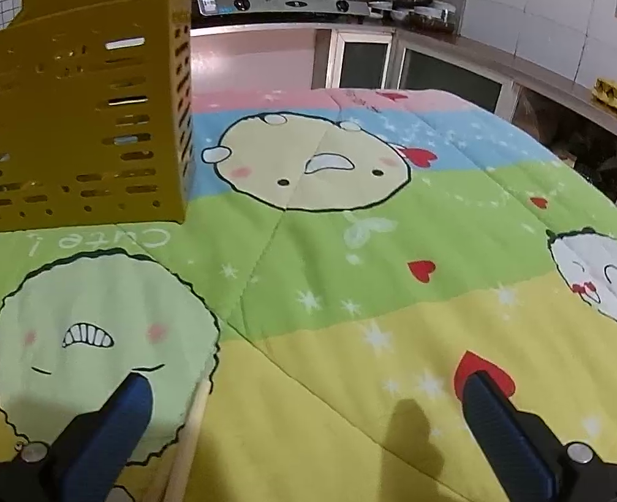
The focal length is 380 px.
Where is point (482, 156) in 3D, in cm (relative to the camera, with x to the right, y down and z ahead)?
(14.8, -8.1, 29.1)

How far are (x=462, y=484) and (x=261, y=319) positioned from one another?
10.5 centimetres

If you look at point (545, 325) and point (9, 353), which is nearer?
point (9, 353)

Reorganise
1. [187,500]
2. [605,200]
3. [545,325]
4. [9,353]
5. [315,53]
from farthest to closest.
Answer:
[315,53]
[605,200]
[545,325]
[9,353]
[187,500]

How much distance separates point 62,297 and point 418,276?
175 millimetres

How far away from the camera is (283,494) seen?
0.340ft

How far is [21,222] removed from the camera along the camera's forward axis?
0.633 feet

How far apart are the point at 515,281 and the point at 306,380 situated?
12.3cm

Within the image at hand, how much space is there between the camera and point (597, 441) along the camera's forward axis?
0.110 meters

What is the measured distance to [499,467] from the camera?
0.253ft

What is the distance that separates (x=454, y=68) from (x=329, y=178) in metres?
1.247

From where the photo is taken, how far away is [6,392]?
11.2 cm

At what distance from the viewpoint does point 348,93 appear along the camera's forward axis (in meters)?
0.388

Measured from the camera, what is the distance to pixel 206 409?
126 millimetres

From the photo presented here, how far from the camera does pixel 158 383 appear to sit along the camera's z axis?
13.1cm

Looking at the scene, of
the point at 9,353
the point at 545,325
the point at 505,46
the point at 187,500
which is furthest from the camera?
the point at 505,46

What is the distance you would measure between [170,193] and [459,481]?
19.9 cm

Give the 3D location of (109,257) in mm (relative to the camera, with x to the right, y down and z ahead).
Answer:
(-104, 3, 179)

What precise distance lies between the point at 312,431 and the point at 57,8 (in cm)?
29.2

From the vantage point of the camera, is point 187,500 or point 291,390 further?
point 291,390

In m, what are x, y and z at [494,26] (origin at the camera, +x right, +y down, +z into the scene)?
(0.912, -1.109, 1.448)

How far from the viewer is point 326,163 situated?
0.857 ft

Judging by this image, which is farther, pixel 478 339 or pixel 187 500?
pixel 478 339
